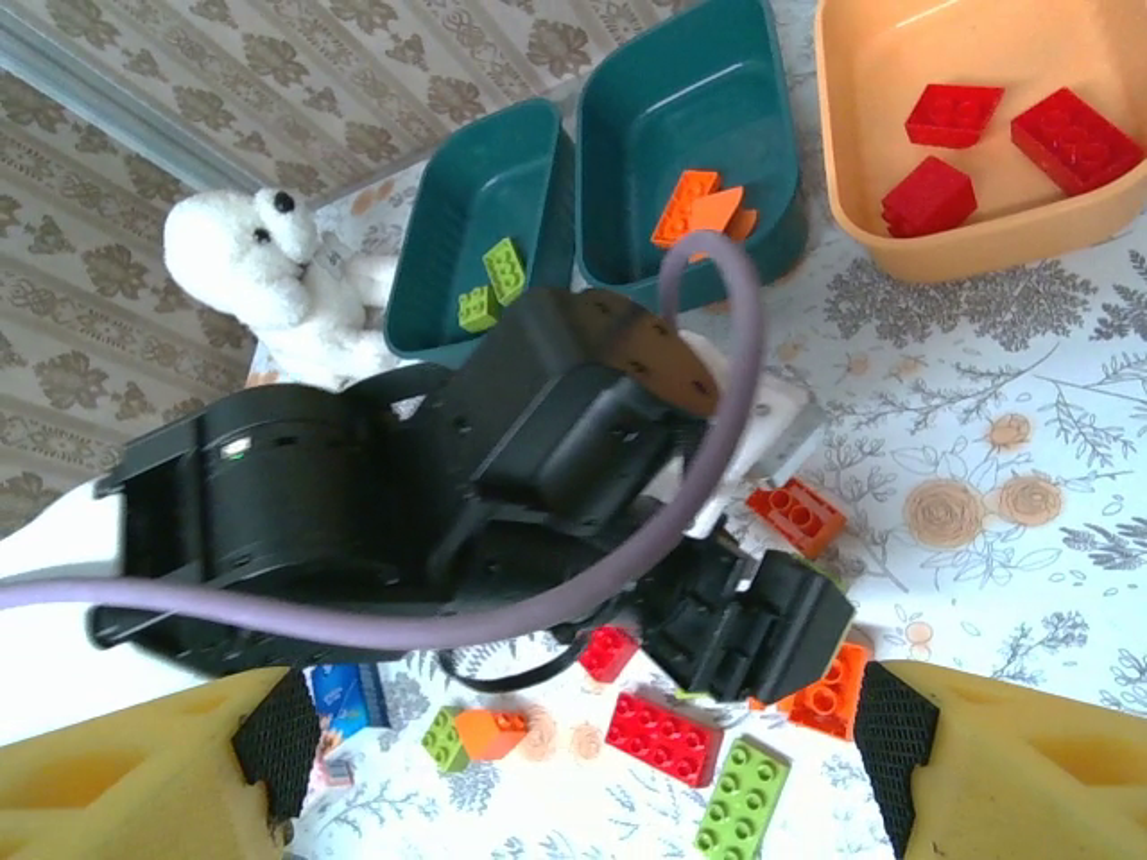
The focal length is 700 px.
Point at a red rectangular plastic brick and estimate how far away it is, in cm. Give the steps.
Position in the image: (664, 739)
Edges: (611, 720), (716, 762)
Span in pixels = √((716 − 611)² + (762 − 720)²) = 113 px
Physical span ≈ 6.6 cm
Distance from the camera = focal length × physical span ÷ span in pixels = 700 × 6.6 ÷ 113 = 40.9 cm
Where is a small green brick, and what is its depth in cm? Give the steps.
Position in the image: (746, 792)
Edges: (711, 793), (769, 817)
Span in pixels = √((769 − 711)² + (817 − 793)²) = 63 px
Physical span ≈ 3.2 cm
Distance from the camera = focal length × physical span ÷ span in pixels = 700 × 3.2 ÷ 63 = 35.6 cm
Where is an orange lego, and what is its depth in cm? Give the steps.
Position in the image: (794, 509)
Edges: (779, 532), (815, 492)
Span in pixels = √((815 − 779)² + (532 − 492)²) = 54 px
Physical span ≈ 3.1 cm
Distance from the camera = focal length × physical span ÷ span in pixels = 700 × 3.1 ÷ 54 = 40.2 cm
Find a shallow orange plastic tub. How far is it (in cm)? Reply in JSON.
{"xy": [886, 49], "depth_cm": 49.0}
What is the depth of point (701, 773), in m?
0.39
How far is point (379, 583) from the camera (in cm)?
19.3
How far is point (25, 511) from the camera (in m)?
0.71
